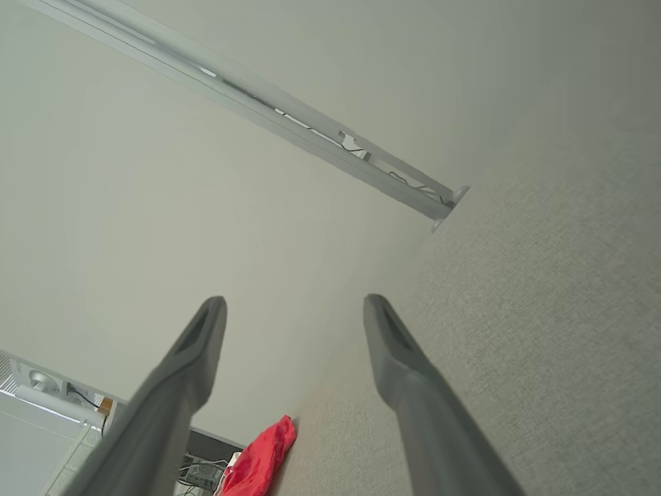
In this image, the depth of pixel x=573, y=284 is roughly 21.5cm.
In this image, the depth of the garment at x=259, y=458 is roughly 50.8cm.
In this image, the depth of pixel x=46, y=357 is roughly 88.2cm.
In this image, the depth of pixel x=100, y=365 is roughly 89.6cm.
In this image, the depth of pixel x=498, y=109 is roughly 62.3cm.
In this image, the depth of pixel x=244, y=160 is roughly 65.2cm.
